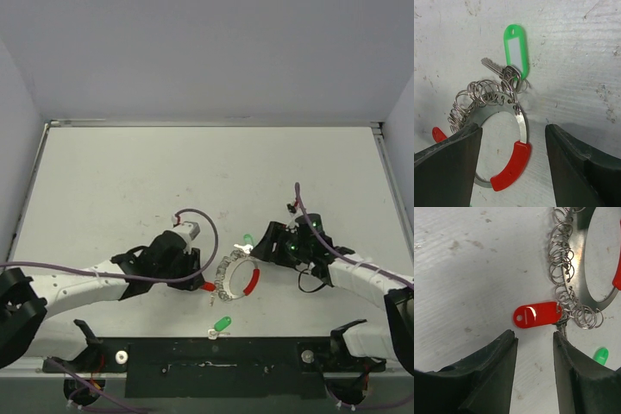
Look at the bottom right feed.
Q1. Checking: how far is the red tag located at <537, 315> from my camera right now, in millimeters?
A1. 177 mm

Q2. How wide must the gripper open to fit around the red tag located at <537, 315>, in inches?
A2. 0.9 in

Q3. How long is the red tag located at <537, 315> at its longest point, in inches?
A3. 2.0 in

